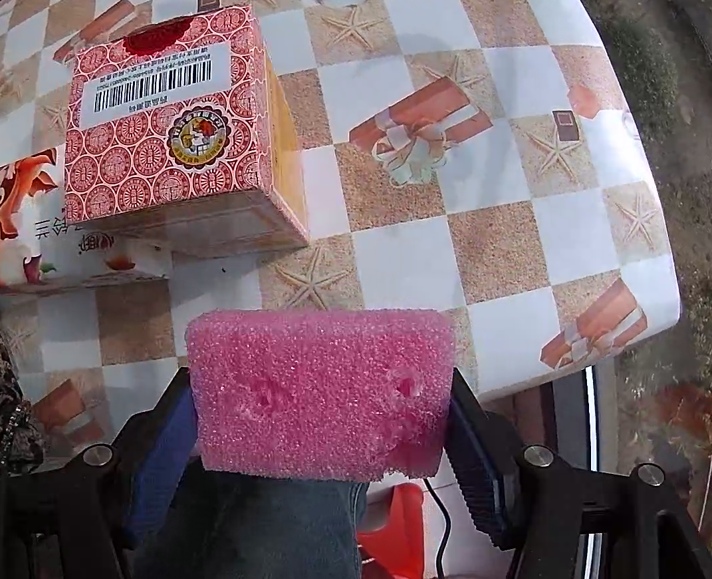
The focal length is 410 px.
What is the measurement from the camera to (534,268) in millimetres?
269

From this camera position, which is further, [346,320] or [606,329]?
[606,329]

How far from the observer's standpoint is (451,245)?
0.882 ft

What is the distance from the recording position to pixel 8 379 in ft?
0.329

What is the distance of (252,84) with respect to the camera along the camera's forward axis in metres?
0.118

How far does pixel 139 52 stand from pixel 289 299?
0.178 meters

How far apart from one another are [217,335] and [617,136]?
0.332 m

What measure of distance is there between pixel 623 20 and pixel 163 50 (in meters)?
1.446

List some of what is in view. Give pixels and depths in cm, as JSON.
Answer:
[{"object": "checked tablecloth", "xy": [448, 79], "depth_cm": 27.2}, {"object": "barcode label", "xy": [153, 85], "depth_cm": 11.7}]

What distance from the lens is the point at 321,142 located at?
27.0cm

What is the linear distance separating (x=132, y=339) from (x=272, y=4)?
0.933ft

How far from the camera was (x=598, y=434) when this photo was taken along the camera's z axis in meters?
0.632

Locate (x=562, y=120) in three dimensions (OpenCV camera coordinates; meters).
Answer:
(0.163, -0.127, 0.271)

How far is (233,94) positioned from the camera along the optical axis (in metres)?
0.117

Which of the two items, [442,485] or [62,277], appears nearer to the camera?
[62,277]

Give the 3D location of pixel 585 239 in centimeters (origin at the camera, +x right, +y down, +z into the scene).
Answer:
(17.1, -3.4, 26.9)

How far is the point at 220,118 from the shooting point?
11.8cm

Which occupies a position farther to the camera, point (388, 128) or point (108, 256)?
point (388, 128)
